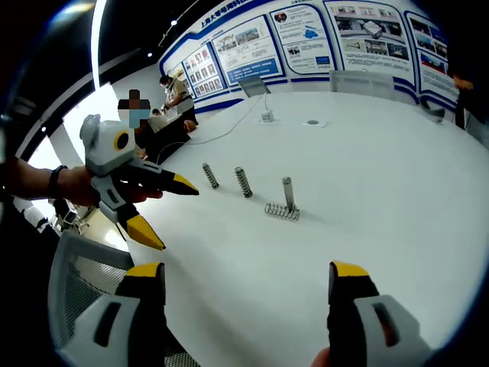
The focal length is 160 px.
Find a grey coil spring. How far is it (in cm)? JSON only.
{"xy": [277, 210], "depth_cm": 23.9}
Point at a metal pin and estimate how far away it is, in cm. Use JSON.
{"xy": [287, 183], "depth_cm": 19.8}
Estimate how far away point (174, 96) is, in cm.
197.9
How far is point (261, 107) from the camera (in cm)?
75.6
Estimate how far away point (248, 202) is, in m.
0.272
